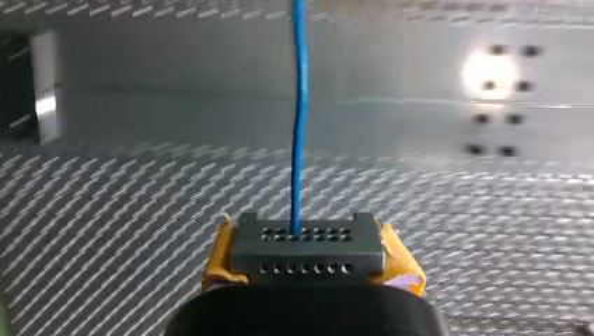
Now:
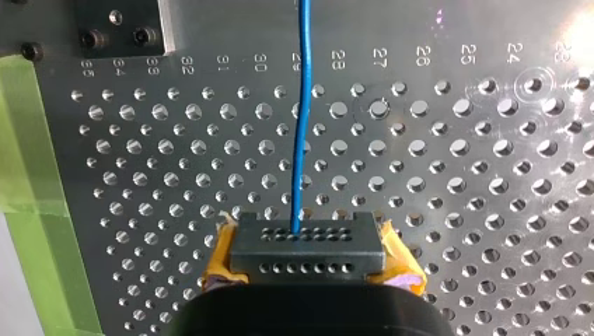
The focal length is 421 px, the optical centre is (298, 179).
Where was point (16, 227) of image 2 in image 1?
out of view
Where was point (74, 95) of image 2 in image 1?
out of view
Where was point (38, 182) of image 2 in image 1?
out of view
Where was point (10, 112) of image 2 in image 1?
out of view
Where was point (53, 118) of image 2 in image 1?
out of view
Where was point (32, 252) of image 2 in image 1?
out of view
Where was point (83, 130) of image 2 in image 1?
out of view
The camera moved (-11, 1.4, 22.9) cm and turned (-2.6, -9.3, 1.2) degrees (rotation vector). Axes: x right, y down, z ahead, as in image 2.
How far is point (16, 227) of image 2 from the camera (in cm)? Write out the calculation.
Same point in image 1: out of view, so can't triangulate
Estimated depth ≈ 28.7 cm
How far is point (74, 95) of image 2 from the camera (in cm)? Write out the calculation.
Same point in image 1: out of view, so can't triangulate
Estimated depth ≈ 24.5 cm
